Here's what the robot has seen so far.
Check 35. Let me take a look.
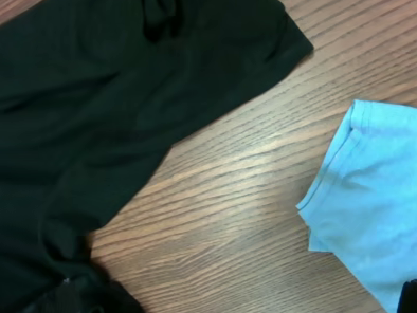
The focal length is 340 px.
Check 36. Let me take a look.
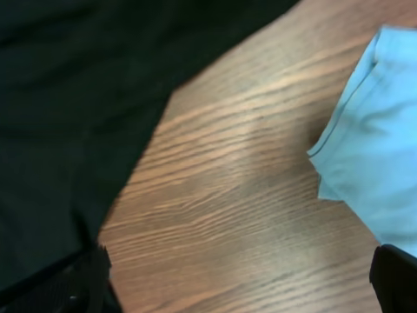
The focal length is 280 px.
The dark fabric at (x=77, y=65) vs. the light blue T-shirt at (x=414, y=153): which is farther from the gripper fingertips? the dark fabric
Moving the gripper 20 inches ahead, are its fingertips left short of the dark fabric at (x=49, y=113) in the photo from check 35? no
